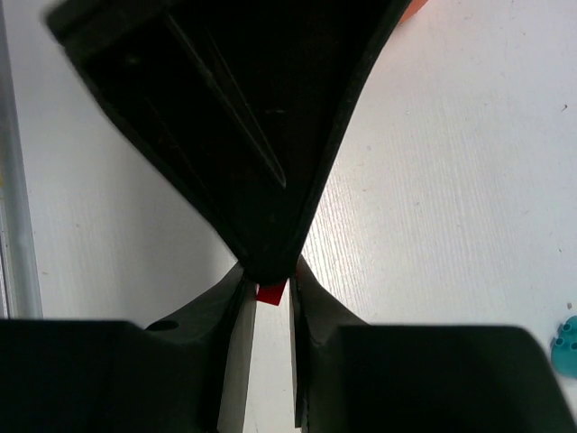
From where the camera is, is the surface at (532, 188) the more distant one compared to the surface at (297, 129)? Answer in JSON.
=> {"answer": true}
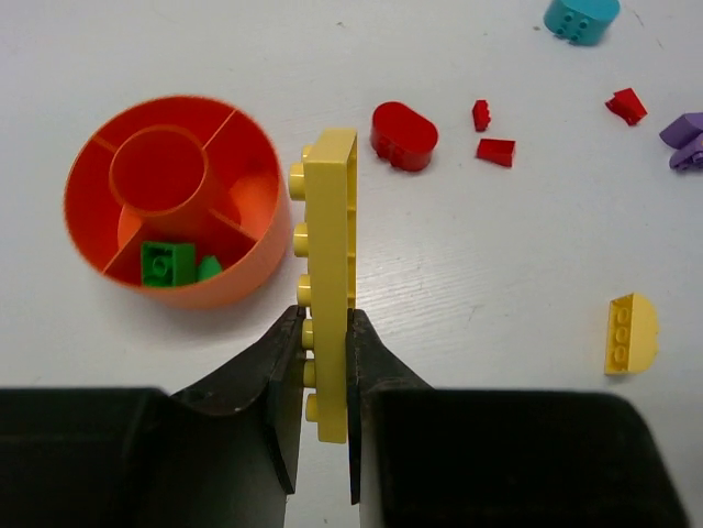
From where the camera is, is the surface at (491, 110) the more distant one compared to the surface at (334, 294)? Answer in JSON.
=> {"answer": true}
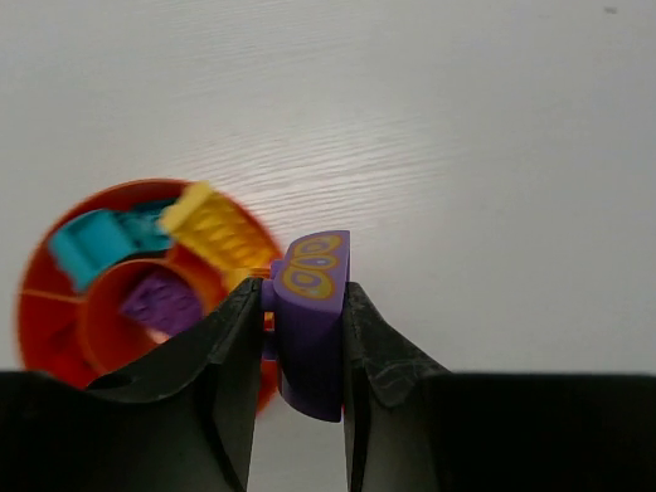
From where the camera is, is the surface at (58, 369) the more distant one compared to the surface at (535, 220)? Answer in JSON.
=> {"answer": false}
